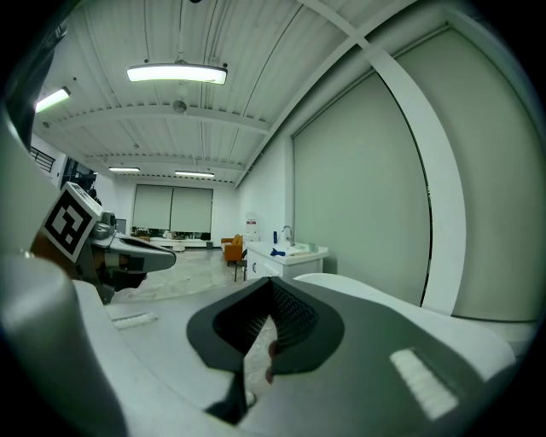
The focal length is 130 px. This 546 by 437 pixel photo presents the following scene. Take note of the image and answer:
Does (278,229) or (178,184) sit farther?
(178,184)

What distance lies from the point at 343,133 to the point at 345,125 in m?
0.09

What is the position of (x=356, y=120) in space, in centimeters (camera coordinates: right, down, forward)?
(80.7, -92.0, 94.5)

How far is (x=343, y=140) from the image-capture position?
3.627 ft

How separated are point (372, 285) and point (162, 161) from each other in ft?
15.46

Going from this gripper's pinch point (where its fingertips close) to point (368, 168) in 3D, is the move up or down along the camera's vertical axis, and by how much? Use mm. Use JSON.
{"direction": "up", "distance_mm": 453}

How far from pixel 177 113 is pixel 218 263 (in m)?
3.23

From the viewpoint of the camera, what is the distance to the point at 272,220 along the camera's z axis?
7.062ft

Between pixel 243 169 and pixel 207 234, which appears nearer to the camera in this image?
pixel 243 169

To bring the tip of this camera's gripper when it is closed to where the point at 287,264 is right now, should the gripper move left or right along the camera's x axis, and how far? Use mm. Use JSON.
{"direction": "right", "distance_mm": 115}

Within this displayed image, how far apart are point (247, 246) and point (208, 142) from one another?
2485 millimetres

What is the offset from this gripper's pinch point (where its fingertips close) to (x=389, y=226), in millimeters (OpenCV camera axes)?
(863, 22, 646)

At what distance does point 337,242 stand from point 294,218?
2.541 feet

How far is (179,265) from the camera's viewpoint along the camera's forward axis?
99.57 inches

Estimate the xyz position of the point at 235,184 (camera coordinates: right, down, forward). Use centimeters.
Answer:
(-159.2, -135.0, 533.2)

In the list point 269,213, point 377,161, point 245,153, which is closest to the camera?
point 377,161

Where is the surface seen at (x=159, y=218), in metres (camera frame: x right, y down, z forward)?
(-4.451, 0.070, 4.183)

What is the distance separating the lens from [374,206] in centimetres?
86.3

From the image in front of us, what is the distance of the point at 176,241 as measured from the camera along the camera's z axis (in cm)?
420.2

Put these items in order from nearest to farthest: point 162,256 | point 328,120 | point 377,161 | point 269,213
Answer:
point 162,256 < point 377,161 < point 328,120 < point 269,213

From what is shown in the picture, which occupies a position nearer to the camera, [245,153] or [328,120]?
[328,120]

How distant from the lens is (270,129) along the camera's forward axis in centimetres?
192.4

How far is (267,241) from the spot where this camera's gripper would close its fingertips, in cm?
223.5

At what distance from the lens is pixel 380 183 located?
2.667 feet

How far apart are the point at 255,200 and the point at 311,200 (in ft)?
5.65

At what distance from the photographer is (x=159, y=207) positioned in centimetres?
417.9

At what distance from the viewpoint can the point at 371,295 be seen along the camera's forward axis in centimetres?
65.6
